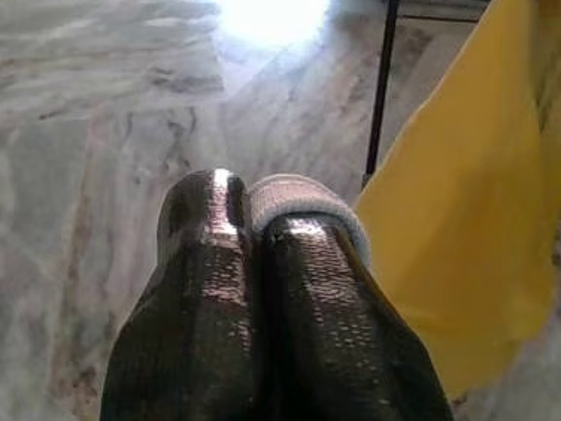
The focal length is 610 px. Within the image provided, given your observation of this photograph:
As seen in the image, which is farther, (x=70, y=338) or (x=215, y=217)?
(x=70, y=338)

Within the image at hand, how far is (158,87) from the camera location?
1399 mm

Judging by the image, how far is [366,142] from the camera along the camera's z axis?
4.243 ft

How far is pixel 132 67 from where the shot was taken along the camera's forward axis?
1.450m

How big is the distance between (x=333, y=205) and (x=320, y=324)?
0.94 inches

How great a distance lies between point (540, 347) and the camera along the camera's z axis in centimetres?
98.6

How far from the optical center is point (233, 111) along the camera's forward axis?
1.345 meters

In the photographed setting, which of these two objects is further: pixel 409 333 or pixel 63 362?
pixel 63 362

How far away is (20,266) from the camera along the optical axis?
103.3 cm

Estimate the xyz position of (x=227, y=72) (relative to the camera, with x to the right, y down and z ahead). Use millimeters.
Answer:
(-128, -335, 1449)

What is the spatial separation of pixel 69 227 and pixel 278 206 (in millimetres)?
1088

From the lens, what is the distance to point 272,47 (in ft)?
5.008

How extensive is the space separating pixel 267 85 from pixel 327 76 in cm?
14.7

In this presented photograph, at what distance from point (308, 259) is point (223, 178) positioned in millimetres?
22

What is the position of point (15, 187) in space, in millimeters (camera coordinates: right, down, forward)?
(-528, -46, 1163)

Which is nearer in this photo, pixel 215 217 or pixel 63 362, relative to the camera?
pixel 215 217

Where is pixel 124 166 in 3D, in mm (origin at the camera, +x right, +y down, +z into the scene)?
(-318, -90, 1212)

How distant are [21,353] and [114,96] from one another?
66.4 cm

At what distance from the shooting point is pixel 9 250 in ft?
3.471

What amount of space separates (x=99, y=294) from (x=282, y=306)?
0.991m

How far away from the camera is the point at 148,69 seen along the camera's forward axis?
144.7cm
